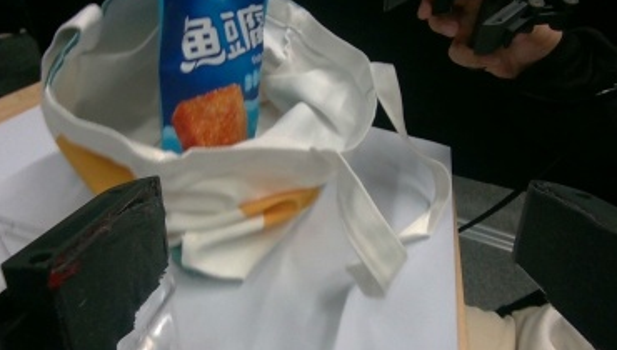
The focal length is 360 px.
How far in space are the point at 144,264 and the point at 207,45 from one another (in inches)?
9.37

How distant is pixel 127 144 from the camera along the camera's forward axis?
0.20 meters

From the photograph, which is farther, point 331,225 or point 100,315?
point 331,225

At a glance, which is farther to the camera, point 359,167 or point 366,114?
point 359,167

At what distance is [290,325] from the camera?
258 mm

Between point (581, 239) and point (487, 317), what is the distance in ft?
1.16

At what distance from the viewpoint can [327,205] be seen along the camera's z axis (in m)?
0.36

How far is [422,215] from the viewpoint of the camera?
367mm

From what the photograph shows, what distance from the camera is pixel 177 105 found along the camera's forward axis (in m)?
0.28

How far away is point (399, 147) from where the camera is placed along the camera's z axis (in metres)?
0.47

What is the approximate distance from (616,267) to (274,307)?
232 mm

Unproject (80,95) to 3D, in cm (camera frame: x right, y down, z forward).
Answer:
(-17.1, -6.0, 27.1)

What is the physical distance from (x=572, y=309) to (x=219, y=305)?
23.3 cm

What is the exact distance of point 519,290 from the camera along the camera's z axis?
1.11 meters

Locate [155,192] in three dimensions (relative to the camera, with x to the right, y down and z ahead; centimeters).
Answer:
(-3.5, 0.4, 8.3)

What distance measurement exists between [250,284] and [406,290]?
12.6cm

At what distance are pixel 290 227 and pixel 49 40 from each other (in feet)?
4.59

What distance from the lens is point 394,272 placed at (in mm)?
199

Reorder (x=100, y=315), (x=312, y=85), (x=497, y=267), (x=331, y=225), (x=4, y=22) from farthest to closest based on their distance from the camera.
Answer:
1. (x=4, y=22)
2. (x=497, y=267)
3. (x=312, y=85)
4. (x=331, y=225)
5. (x=100, y=315)

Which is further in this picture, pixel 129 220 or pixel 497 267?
pixel 497 267

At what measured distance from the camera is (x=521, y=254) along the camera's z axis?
3.47 inches

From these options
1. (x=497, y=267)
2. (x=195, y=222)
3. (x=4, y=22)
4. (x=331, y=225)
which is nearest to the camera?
(x=195, y=222)

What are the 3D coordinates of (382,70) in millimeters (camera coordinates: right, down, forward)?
(73, -102, 358)
